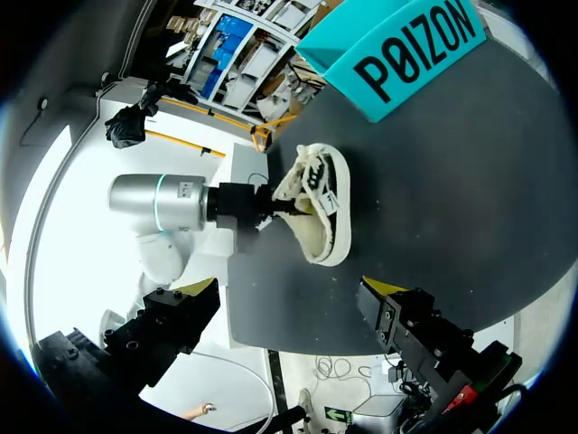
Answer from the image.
more distant of point (178, 88) / point (381, 99)	Point (178, 88).
camera depth of point (265, 368)	1.38 metres.
point (178, 88) distance from point (381, 99)	2.09 metres.
measured distance point (259, 371) to point (324, 81)	2.78 metres.
est. distance point (265, 368) to point (197, 136)	2.55 metres.
farther object (point (255, 94) | point (324, 81))	Point (255, 94).
measured depth of point (259, 371)	1.34 metres.
point (197, 136) distance to camera	1.87 metres.
